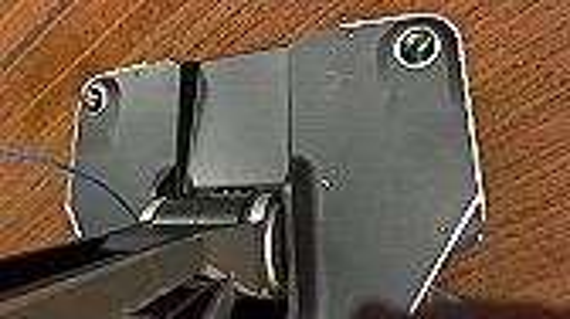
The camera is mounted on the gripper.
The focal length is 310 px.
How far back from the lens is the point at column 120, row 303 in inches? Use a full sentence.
The point at column 120, row 303 has a depth from the camera of 6.6 inches.
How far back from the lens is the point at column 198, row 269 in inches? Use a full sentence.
The point at column 198, row 269 has a depth from the camera of 9.4 inches.
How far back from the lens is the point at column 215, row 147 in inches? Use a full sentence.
The point at column 215, row 147 has a depth from the camera of 19.9 inches.
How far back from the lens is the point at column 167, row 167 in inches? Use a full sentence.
The point at column 167, row 167 has a depth from the camera of 19.3 inches.
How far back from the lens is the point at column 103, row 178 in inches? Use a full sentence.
The point at column 103, row 178 has a depth from the camera of 20.8 inches.
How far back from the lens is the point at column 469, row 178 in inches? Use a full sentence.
The point at column 469, row 178 has a depth from the camera of 13.8 inches.
